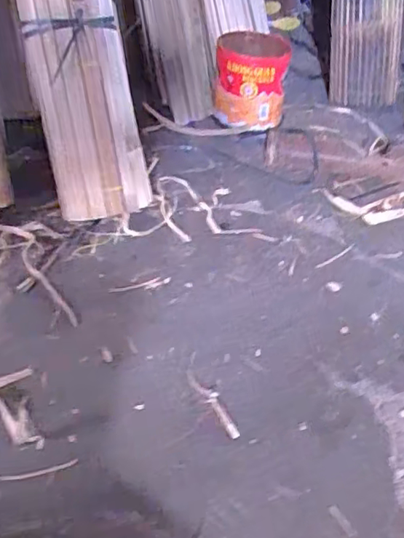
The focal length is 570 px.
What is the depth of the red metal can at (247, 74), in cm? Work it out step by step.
Edges: (252, 31), (252, 130)
True size ≈ 21.1 cm
Apparent size = 130 - 31 = 99 px
Distance from the camera = focal length · true size / apparent size = 570 · 21.1 / 99 = 121.5 cm
